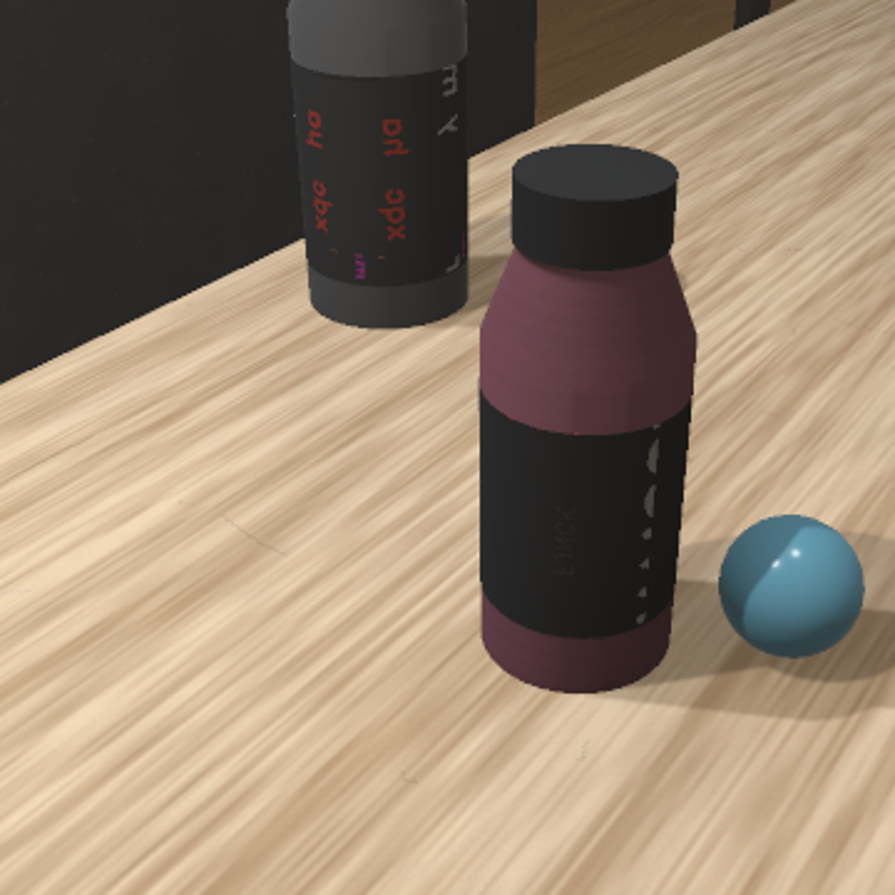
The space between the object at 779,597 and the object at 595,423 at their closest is 9 mm.
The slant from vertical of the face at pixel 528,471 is 0°.
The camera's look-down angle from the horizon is 31°.
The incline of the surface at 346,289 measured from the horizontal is 89°.
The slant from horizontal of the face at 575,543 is 90°.
